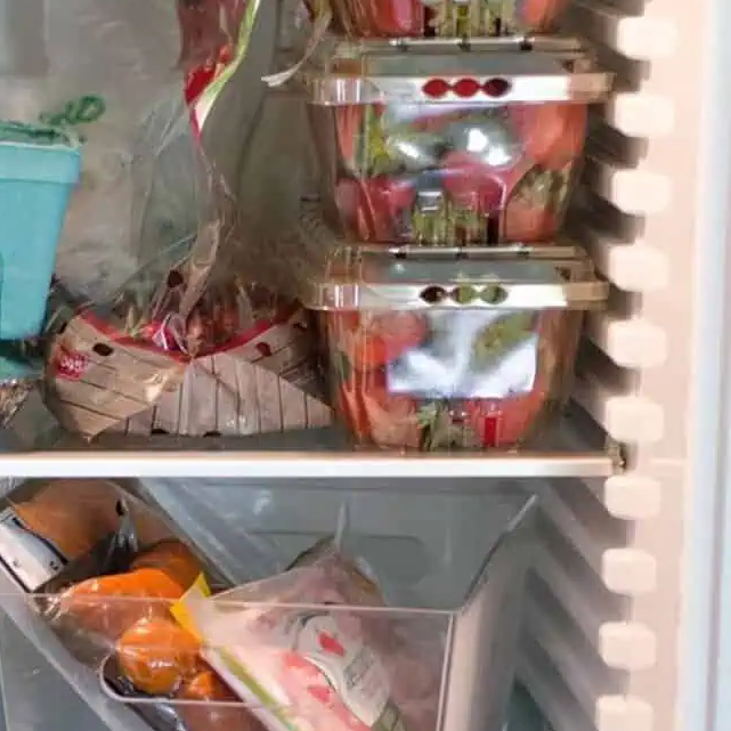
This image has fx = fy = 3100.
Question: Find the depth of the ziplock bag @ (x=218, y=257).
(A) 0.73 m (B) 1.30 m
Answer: B

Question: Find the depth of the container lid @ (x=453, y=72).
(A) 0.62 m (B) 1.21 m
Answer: B

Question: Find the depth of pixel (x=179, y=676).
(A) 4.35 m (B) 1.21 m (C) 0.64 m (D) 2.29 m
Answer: B

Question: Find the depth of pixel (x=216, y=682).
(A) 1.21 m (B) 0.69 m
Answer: A

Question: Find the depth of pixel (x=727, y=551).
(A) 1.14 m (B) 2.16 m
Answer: A

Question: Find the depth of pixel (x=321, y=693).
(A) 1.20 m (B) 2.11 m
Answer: A

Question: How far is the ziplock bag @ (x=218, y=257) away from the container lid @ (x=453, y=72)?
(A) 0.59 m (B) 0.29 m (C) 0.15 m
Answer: C

